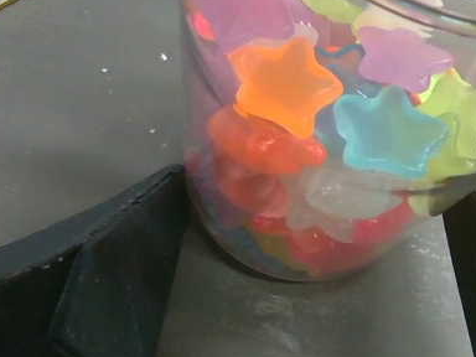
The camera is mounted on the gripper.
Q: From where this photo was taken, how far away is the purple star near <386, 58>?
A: 7 cm from the camera.
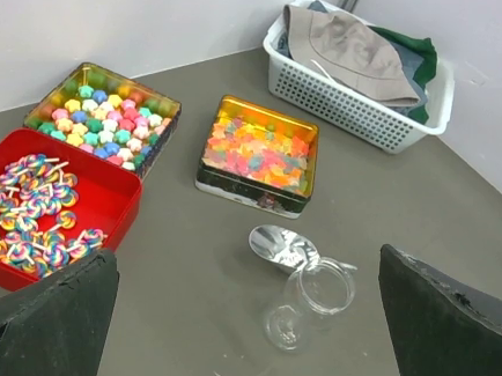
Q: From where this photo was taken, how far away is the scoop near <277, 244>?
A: 58 cm from the camera.
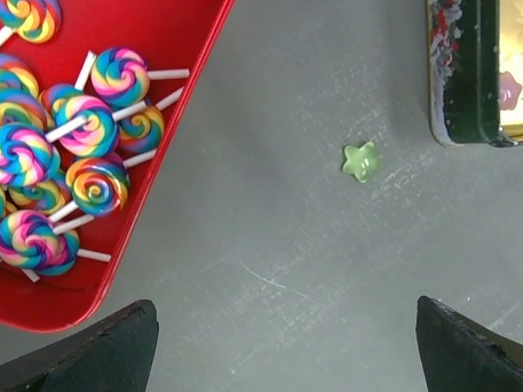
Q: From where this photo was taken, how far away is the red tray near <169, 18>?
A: 20 cm from the camera.
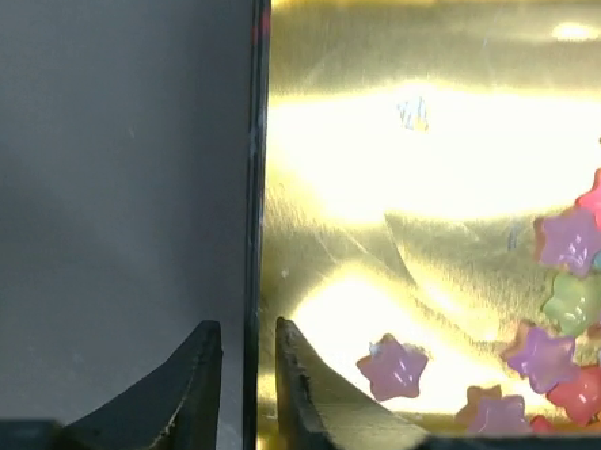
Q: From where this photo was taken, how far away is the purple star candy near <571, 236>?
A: 17 cm from the camera.
